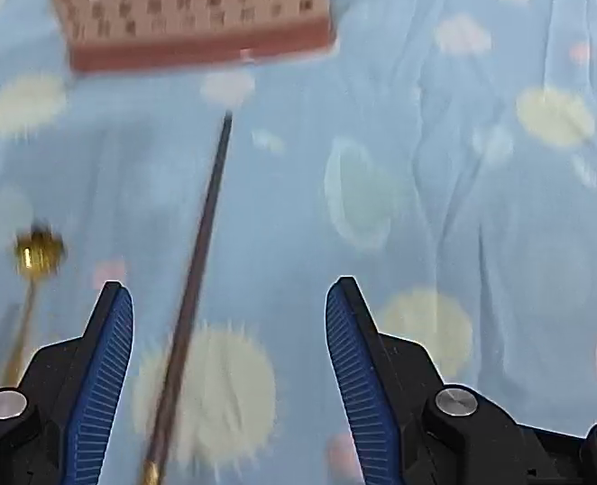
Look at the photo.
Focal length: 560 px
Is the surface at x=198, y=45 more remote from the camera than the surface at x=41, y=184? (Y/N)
Y
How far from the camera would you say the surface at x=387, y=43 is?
35.7 cm
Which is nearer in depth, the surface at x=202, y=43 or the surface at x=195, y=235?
The surface at x=195, y=235
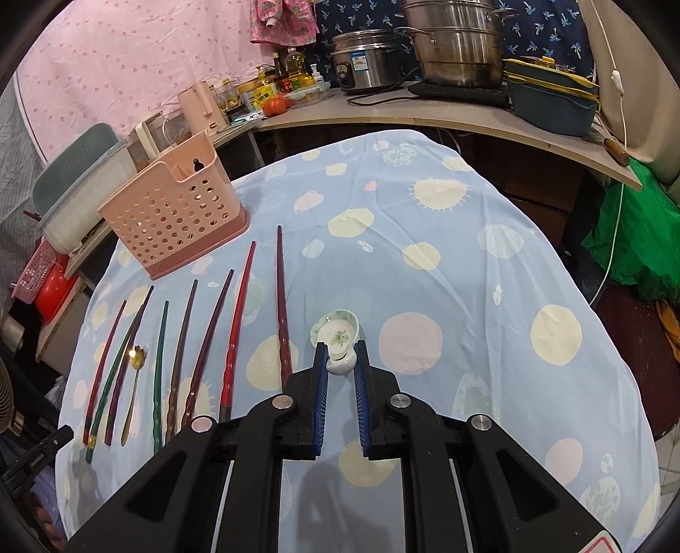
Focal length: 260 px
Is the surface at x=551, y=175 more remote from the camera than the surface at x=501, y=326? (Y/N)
Y
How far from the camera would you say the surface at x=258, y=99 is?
88.2 cm
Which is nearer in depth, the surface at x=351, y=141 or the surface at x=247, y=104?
The surface at x=351, y=141
